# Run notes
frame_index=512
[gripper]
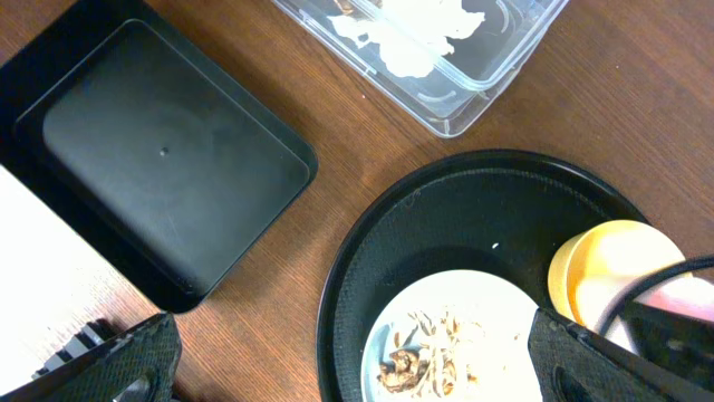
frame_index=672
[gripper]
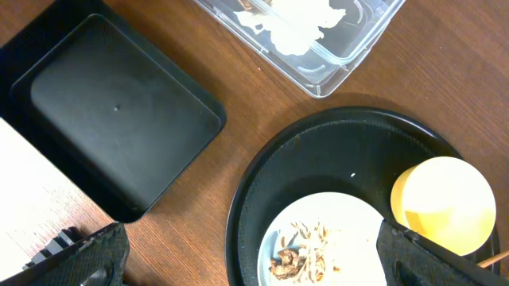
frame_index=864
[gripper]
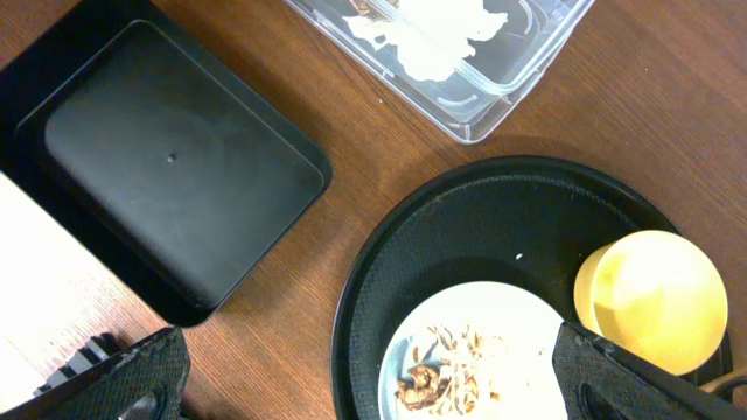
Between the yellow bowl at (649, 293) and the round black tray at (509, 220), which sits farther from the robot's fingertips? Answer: The yellow bowl.
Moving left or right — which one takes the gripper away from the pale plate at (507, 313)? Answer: Left.
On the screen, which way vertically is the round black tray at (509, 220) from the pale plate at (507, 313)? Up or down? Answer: Up.
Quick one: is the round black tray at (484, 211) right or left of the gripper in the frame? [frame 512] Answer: Right.
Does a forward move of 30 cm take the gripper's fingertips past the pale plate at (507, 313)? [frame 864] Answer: Yes.
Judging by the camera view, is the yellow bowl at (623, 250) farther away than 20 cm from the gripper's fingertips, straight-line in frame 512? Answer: Yes.
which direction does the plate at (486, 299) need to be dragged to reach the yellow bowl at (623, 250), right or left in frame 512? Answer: Right.
